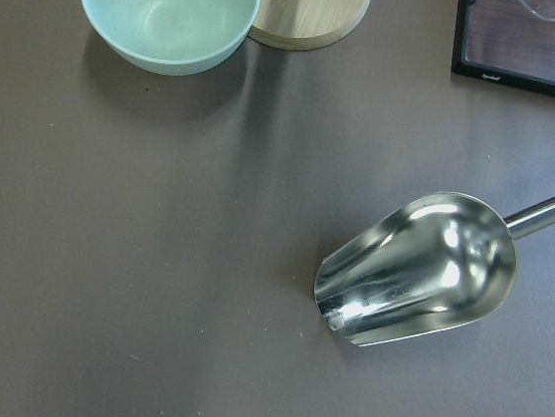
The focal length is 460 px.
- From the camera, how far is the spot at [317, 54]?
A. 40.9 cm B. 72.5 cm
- A. 40.9 cm
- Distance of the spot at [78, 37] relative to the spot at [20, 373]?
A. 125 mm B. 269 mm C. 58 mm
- B. 269 mm
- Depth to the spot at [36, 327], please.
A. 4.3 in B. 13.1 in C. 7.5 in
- B. 13.1 in
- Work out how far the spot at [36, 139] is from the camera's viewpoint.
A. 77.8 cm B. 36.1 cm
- B. 36.1 cm
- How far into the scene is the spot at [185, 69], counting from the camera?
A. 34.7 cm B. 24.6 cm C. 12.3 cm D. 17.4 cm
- A. 34.7 cm
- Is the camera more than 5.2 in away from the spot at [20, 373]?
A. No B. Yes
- B. Yes
